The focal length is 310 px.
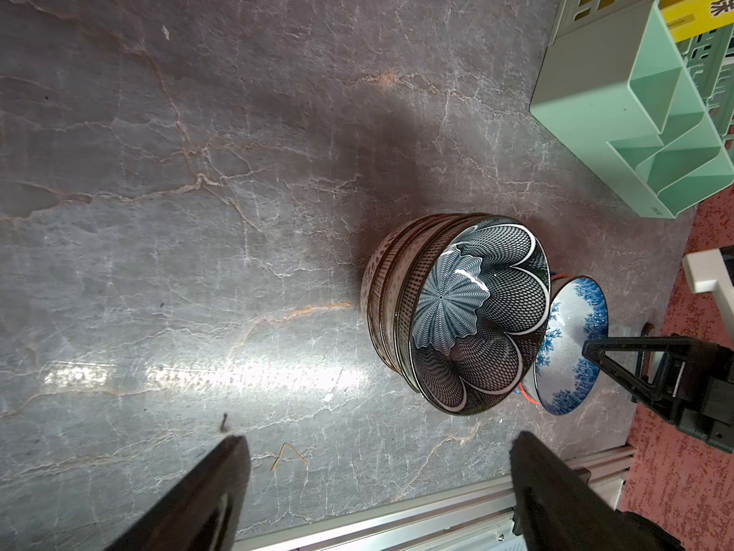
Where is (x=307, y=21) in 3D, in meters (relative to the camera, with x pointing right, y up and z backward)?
(-0.039, 0.156, -0.203)

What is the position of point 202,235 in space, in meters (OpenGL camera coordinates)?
(-0.103, 0.023, -0.198)

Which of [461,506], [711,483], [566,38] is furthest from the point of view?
[711,483]

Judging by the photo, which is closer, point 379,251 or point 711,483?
point 379,251

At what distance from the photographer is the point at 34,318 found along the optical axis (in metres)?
0.17

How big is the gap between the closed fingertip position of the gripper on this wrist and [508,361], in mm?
150

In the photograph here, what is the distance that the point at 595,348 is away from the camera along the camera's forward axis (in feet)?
0.96

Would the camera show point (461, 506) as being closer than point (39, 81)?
No

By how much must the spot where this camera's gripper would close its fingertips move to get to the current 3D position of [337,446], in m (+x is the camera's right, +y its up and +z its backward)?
(-0.029, -0.092, -0.181)

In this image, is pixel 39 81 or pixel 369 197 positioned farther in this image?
pixel 369 197

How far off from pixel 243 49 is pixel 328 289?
0.509 feet

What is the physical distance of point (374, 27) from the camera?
0.737ft

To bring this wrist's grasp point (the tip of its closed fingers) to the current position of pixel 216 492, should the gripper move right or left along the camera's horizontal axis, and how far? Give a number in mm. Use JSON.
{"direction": "left", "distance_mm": 41}

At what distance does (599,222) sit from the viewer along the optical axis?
421 millimetres

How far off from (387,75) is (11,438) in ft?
1.03

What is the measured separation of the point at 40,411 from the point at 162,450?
0.220ft

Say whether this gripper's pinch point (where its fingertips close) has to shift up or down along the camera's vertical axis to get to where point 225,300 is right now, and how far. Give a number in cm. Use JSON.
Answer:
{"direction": "up", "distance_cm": 3.5}

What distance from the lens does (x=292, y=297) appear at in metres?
0.23

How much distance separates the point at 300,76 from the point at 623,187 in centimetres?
43.5

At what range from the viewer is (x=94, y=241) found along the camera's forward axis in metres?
0.17

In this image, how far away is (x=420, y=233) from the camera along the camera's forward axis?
183 mm

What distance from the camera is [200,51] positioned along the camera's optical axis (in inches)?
7.10

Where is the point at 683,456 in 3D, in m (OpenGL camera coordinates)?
(0.622, -0.332, -0.585)

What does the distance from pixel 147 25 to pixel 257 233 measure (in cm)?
11.6

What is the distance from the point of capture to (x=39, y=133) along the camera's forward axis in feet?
0.52

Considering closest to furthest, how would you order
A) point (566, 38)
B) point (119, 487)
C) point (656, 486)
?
point (119, 487)
point (566, 38)
point (656, 486)

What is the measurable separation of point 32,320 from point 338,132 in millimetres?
204
